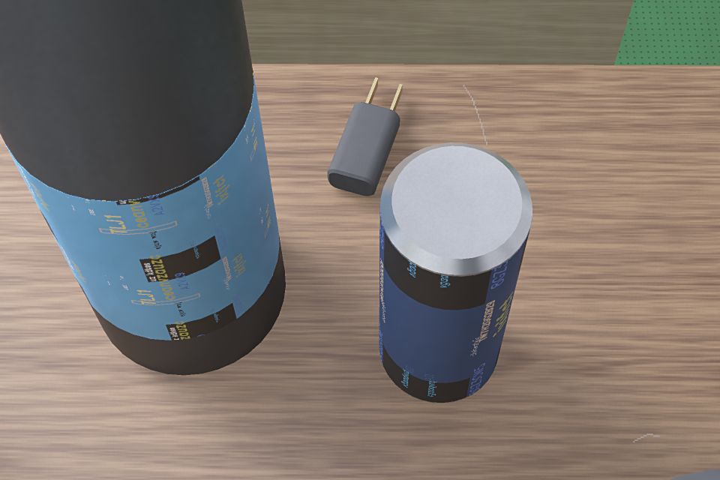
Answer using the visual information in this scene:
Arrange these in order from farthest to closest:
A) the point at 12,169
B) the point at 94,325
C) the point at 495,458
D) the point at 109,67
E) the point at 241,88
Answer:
the point at 12,169, the point at 94,325, the point at 495,458, the point at 241,88, the point at 109,67

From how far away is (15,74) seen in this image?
12.38 inches

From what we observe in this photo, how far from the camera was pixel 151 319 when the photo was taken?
0.455 m

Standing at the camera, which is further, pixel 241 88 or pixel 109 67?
pixel 241 88

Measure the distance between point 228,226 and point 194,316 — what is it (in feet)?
0.189

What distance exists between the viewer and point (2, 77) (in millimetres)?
319

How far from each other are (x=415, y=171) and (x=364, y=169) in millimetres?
140

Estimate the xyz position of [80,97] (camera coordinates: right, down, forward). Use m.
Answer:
(-0.078, -0.040, 0.321)

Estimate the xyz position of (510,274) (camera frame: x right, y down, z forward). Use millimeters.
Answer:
(53, 12, 404)

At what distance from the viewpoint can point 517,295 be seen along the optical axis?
0.525 metres

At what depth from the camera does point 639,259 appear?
533 millimetres

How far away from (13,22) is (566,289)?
0.996ft

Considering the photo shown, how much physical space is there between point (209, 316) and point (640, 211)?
0.216 metres

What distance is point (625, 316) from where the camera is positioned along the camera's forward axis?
1.703 ft

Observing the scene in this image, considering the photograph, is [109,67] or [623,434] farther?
[623,434]

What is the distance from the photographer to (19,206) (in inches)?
21.66

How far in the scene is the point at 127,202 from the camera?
0.373 meters
